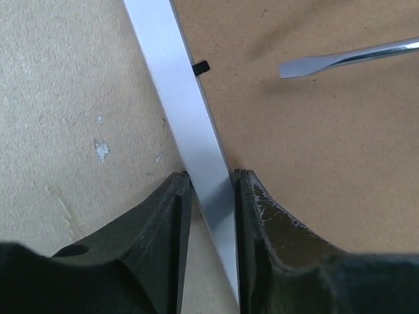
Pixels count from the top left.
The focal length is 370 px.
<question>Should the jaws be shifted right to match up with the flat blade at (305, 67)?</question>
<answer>yes</answer>
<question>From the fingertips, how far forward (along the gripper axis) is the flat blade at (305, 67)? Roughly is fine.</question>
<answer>Measured along the approach axis, the fingertips are short of the flat blade at (305, 67) by 3 cm.</answer>
